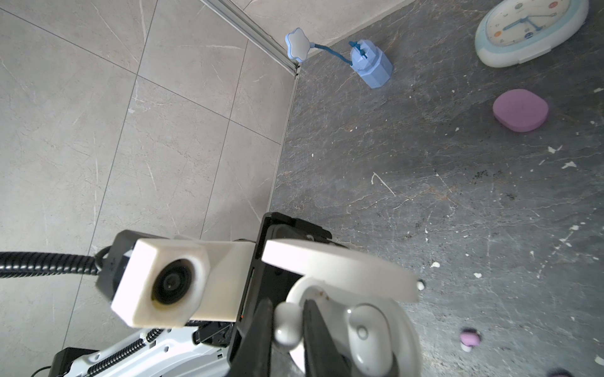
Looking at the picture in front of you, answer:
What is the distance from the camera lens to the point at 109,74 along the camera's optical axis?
498mm

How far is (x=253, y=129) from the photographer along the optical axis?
0.745m

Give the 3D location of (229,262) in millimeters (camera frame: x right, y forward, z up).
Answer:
(-40, 139, -45)

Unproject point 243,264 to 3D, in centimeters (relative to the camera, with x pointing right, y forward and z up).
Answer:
(-3.3, 14.9, -4.9)

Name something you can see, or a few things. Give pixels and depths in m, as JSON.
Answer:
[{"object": "shut pink case", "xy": [520, 110], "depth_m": 0.288}, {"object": "white earbud", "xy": [288, 321], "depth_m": 0.080}]

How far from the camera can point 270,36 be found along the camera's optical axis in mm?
728

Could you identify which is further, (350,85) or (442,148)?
(350,85)

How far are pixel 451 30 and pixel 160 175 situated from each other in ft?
2.380

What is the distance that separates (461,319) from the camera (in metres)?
0.307

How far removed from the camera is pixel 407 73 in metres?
0.447

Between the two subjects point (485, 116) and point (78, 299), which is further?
point (78, 299)

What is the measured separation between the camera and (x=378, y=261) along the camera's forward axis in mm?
71

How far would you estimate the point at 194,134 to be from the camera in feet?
2.053

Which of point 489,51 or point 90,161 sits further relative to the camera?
point 90,161

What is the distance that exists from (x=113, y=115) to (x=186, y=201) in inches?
10.32

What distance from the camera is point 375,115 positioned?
0.485m

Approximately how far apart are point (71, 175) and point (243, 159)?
1.384 ft

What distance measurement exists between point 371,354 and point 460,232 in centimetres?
34.8
